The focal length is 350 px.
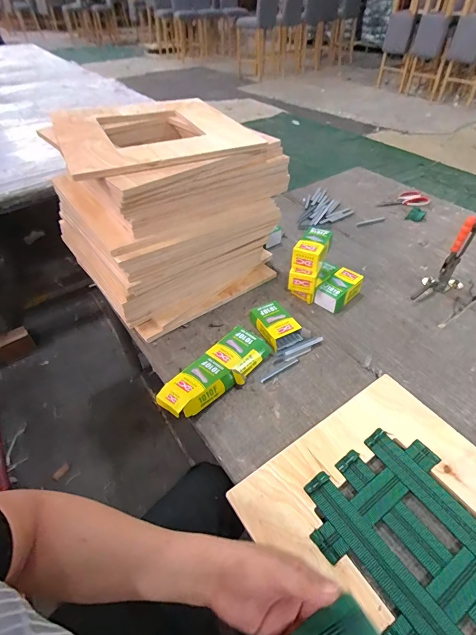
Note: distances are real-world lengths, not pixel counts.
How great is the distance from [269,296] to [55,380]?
977mm

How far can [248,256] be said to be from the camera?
0.92 m

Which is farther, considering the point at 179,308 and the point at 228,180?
the point at 179,308

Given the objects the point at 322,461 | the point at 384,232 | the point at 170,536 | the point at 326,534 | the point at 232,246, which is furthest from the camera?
the point at 384,232

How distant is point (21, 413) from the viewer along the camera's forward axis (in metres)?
1.29

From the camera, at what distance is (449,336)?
81.7 cm

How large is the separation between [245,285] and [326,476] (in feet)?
1.72

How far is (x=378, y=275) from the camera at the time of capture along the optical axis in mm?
1001

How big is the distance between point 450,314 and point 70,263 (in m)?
1.91

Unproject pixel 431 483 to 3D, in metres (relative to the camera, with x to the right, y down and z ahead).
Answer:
(0.317, 0.271, 0.578)

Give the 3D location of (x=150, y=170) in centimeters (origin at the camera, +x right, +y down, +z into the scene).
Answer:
(-16.1, -27.2, 65.3)

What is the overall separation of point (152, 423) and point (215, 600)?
0.92 m

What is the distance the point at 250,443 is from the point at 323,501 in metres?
0.15

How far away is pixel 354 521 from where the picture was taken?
53.9 cm

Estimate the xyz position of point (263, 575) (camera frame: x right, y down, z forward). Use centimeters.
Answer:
(2.7, 26.6, 36.4)

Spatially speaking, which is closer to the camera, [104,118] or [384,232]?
[104,118]

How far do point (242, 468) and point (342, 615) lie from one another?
27.2 centimetres

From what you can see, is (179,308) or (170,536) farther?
(179,308)

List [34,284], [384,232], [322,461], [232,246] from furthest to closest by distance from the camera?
[34,284]
[384,232]
[232,246]
[322,461]

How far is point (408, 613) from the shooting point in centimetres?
46.0

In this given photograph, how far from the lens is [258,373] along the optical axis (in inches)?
29.64

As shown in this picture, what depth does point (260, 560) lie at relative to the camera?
0.38 metres

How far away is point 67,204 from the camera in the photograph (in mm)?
909
